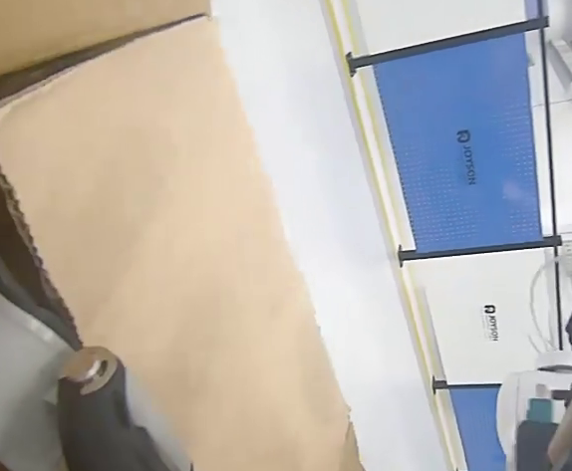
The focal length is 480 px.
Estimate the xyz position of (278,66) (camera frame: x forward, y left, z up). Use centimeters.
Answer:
(207.6, 3.2, 72.8)

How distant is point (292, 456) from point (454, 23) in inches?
105.96

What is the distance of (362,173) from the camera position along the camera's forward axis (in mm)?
2996

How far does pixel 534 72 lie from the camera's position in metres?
2.412

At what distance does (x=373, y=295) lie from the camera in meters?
2.982

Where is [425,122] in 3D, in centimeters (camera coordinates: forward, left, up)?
(283.6, -84.6, 69.3)

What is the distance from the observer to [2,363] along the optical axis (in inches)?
3.40

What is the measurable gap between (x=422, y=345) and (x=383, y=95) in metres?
2.023

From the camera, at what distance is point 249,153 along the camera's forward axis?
197 millimetres

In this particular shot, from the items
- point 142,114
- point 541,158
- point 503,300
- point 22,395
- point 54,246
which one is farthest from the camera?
point 503,300

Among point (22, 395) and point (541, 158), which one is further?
point (541, 158)

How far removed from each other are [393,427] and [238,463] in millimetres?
3221

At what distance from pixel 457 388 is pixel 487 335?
1.978 ft

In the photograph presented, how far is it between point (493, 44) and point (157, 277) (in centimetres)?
276.9

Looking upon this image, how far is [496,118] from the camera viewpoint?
263.1cm

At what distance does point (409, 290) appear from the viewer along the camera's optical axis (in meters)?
3.617

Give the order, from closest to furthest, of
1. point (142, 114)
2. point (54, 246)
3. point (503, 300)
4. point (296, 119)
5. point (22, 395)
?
1. point (22, 395)
2. point (54, 246)
3. point (142, 114)
4. point (296, 119)
5. point (503, 300)

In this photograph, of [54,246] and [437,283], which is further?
[437,283]

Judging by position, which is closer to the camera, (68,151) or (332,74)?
(68,151)

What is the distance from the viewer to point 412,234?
10.930ft

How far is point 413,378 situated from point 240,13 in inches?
109.11

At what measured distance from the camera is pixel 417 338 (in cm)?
365.1

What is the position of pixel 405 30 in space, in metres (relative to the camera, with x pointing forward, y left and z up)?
(2.563, -0.652, 1.143)
